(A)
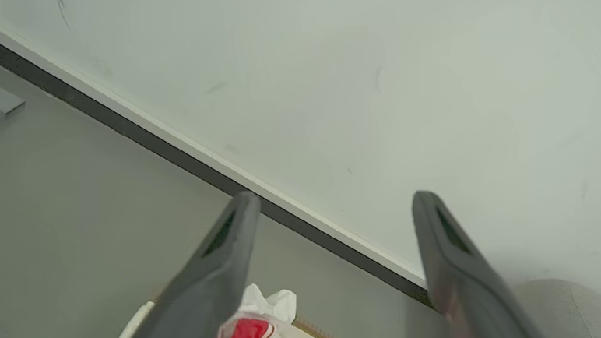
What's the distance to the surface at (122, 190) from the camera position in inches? approximately 25.9 inches
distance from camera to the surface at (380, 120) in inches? approximately 25.0 inches
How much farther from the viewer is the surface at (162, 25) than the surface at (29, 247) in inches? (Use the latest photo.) approximately 3.3 inches
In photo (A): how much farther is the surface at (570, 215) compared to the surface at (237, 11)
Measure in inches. approximately 4.1 inches
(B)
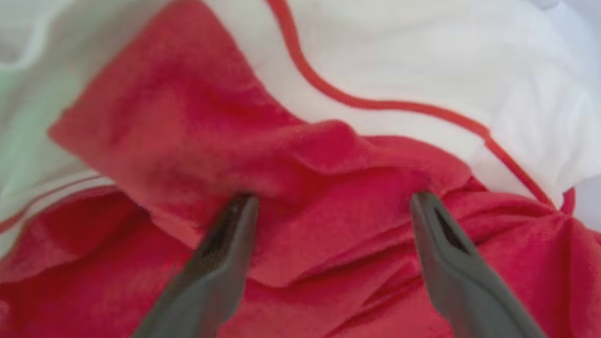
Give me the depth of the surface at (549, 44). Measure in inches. approximately 5.0 inches
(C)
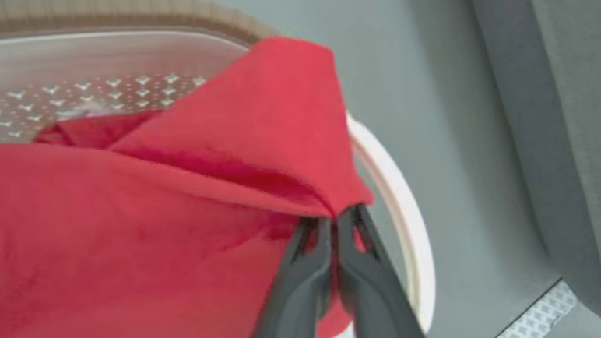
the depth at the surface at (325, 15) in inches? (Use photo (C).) approximately 14.4 inches
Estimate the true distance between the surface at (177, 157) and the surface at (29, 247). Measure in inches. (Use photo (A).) approximately 11.4 inches
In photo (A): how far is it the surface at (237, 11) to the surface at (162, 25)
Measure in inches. approximately 4.9 inches
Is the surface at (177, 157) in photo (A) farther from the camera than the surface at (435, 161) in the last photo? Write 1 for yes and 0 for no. 1
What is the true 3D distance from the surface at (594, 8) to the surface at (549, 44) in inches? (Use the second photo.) approximately 1.0 inches
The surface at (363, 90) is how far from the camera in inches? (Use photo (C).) approximately 14.6 inches
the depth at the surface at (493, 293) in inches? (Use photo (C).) approximately 15.5 inches
